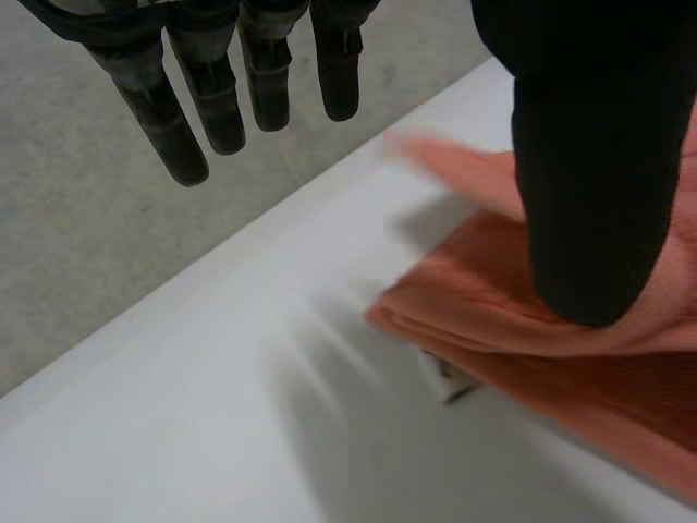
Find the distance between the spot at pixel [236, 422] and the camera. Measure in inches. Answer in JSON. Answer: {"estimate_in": 9.5}
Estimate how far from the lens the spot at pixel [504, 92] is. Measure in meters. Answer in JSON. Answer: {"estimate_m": 0.527}
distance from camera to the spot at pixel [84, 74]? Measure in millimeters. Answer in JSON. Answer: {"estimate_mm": 525}
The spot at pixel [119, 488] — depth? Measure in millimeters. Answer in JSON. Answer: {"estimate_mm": 246}
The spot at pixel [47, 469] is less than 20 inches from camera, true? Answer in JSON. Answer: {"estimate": true}
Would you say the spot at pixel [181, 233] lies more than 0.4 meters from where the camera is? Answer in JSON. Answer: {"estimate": true}
